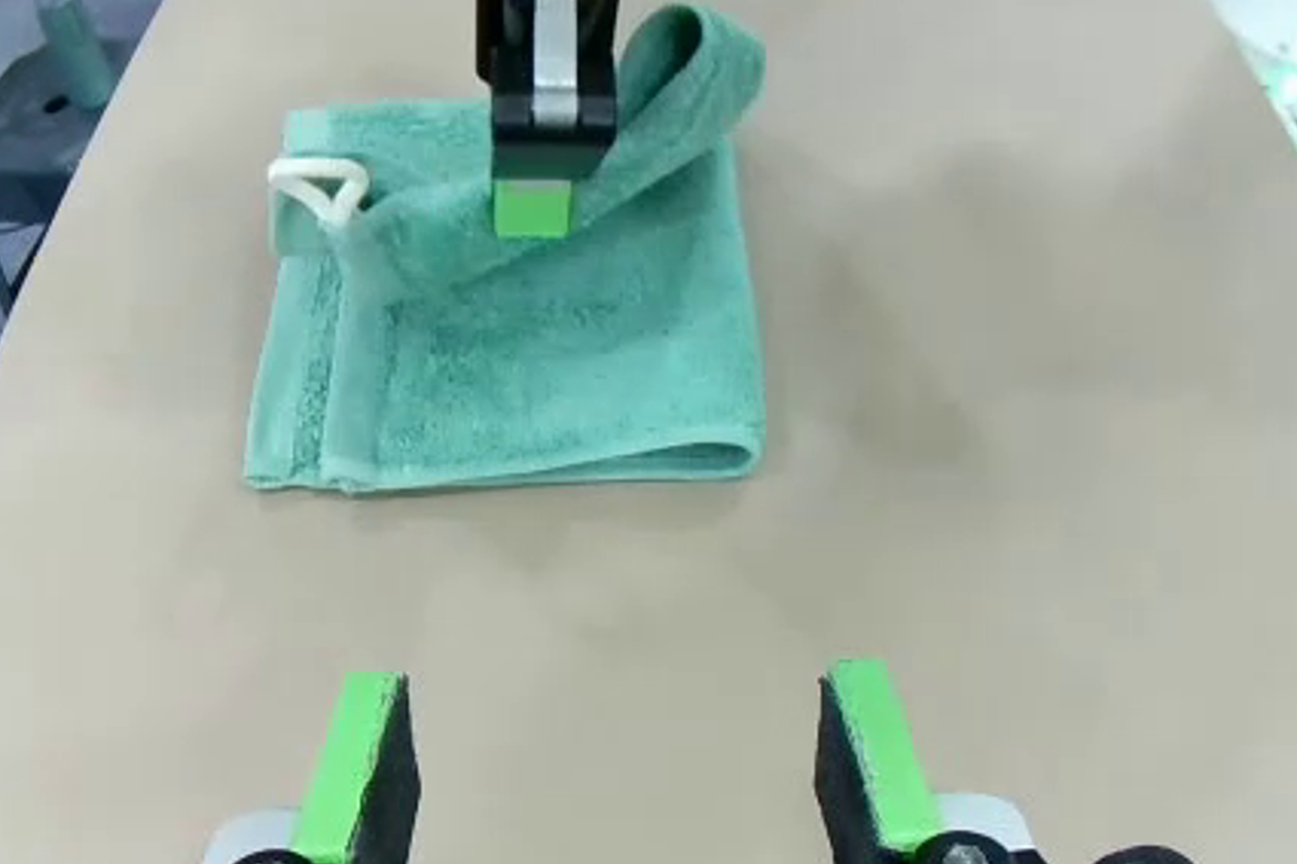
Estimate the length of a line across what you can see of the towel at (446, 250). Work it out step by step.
Actual span ~ 18.4 cm
Opposite edges: (280, 252), (744, 248)
Apparent span = sqrt((744 - 280)**2 + (252 - 248)**2) = 464 px
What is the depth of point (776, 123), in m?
0.477
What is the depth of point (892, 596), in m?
0.344
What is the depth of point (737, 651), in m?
0.335
